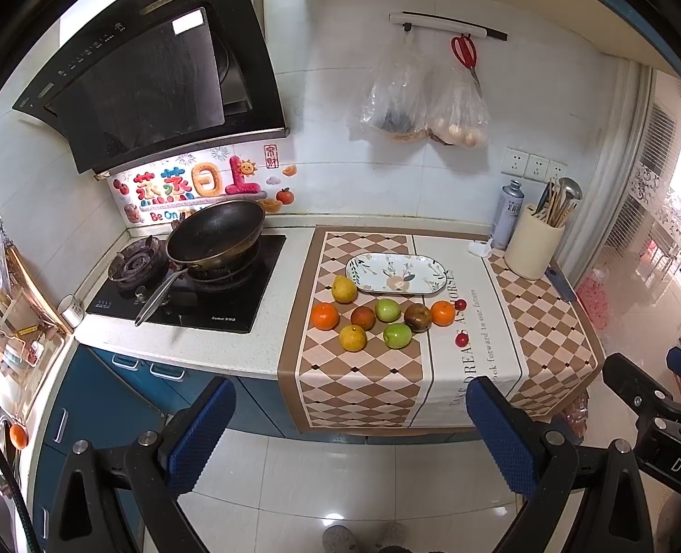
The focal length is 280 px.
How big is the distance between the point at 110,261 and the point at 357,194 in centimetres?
105.8

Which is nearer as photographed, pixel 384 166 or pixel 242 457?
pixel 384 166

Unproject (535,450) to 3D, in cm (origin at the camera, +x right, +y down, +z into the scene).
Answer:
(5.8, 5.1, 5.6)

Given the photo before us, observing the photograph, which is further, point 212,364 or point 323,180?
point 323,180

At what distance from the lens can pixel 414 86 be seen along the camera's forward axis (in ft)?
1.818

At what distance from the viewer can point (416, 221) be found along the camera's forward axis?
3.046 feet

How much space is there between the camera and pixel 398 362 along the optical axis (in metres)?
0.574

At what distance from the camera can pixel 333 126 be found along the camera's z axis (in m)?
0.739

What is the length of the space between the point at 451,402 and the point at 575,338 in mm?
421

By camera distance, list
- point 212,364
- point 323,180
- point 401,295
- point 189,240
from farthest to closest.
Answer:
point 323,180, point 189,240, point 401,295, point 212,364

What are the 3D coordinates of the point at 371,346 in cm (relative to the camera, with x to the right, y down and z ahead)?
(6.9, 15.5, 60.9)

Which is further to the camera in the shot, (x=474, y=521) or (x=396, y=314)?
(x=474, y=521)

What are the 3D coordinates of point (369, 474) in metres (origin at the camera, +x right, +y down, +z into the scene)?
(0.122, 0.856, 0.996)

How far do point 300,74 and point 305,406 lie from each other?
34.89 inches

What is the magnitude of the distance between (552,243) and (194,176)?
1.184 metres

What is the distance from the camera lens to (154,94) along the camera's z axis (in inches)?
17.94

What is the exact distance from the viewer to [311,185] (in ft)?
2.892

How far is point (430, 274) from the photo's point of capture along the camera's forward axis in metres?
0.764

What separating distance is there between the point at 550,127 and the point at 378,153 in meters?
0.587

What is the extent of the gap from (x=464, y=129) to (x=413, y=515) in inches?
55.46

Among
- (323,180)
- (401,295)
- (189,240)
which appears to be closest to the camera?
(401,295)

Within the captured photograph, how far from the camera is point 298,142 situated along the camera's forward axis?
2.560 feet

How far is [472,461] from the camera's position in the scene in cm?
98.7
